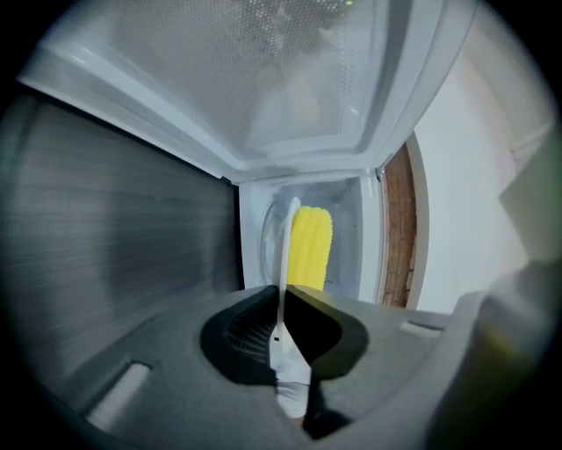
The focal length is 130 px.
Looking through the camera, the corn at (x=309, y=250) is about 0.134m away.
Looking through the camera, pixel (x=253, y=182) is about 0.218m away.
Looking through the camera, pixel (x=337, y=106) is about 0.078m away.
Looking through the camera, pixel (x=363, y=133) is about 0.099m away.
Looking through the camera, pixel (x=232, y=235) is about 0.236m away.
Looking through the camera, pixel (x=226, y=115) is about 0.086m away.
